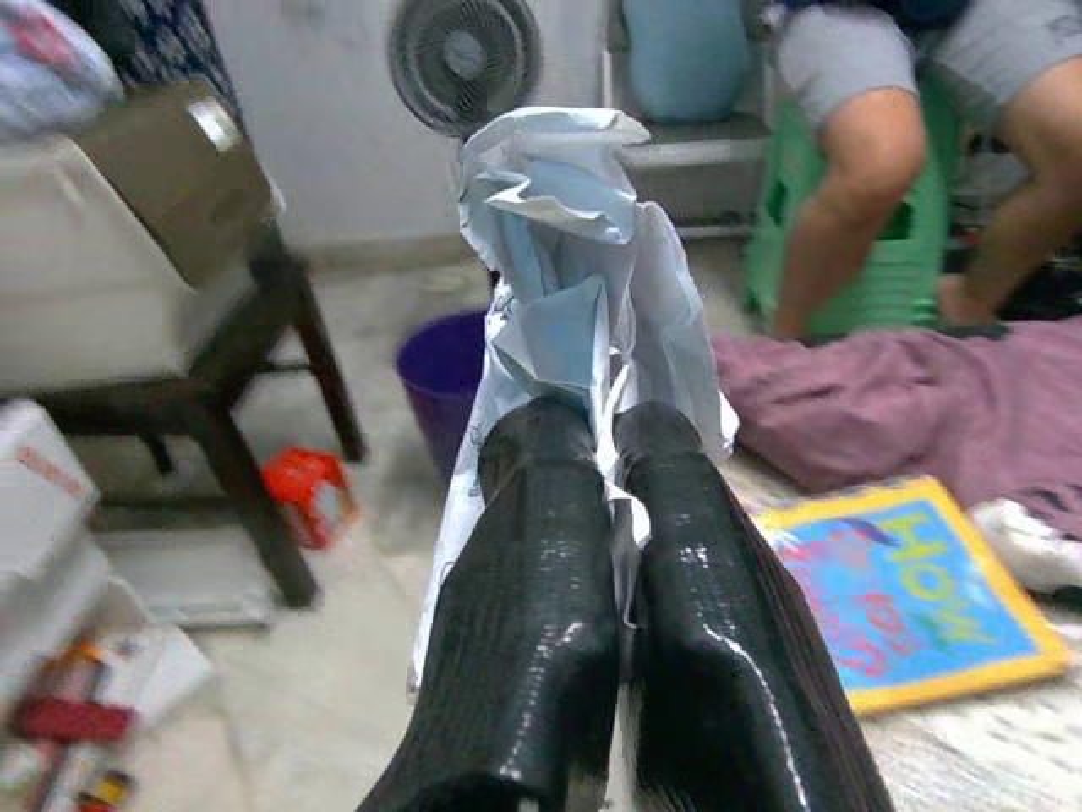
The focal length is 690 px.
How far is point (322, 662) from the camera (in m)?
0.960
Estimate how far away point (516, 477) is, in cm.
7.4
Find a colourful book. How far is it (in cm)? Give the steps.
Position in the image: (913, 592)
Edges: (860, 490), (968, 695)
Span in the image = sqrt((968 - 860)^2 + (695 - 490)^2) = 232 px
Physical span ≈ 16.6 cm
Distance from the camera = focal length * physical span / span in the image = 690 * 16.6 / 232 = 49.4 cm
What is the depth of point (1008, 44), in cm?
96.2
